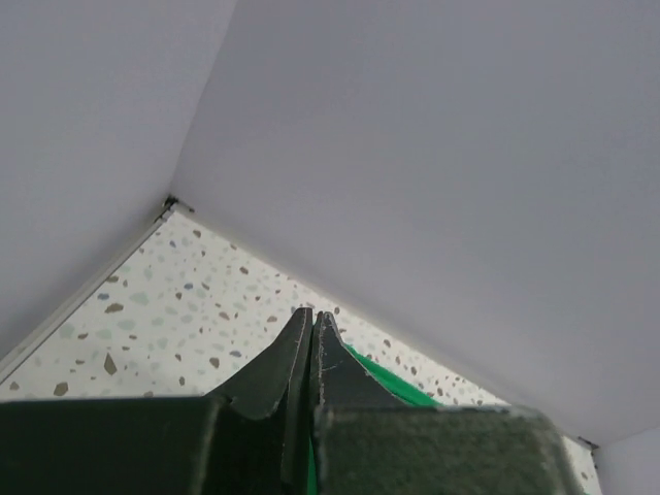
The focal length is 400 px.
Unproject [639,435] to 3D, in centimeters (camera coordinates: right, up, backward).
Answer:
(71.2, -43.4, -93.5)

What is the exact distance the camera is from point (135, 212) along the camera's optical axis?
702mm

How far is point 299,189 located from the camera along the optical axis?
0.74 m

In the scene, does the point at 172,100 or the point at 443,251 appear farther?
the point at 443,251

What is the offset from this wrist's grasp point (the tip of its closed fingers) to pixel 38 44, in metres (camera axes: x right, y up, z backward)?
(-0.217, 0.180, -0.153)

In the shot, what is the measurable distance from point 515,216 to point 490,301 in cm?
20.1

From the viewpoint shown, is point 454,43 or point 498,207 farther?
point 498,207

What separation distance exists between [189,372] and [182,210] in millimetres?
345

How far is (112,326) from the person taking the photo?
59.0 centimetres

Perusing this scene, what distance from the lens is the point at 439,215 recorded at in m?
0.71

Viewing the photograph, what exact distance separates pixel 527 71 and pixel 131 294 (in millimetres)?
672

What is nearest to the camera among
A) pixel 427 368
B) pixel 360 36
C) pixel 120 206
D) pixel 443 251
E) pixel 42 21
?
pixel 42 21

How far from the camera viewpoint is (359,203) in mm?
729

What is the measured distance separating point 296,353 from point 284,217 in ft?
2.29

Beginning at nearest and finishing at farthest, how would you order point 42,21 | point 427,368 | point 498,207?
point 42,21
point 498,207
point 427,368

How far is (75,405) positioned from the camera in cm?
3.3

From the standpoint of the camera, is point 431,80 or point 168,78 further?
point 431,80

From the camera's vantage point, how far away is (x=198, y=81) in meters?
0.63

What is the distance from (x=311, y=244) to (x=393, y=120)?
301mm

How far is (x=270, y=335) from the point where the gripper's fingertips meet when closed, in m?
0.59

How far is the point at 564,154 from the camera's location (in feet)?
1.96

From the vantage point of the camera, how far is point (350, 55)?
58.3 centimetres

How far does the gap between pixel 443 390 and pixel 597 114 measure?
58.3cm

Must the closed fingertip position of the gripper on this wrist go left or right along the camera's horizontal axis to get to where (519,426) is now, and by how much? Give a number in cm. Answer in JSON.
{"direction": "right", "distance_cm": 2.3}

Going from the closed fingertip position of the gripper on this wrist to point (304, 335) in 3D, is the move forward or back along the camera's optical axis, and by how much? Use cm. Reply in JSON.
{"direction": "back", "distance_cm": 3.5}

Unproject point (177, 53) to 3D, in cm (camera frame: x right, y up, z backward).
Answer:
(-20.2, 25.1, -50.5)

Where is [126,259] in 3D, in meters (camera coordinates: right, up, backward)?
(-0.353, -0.014, -0.670)
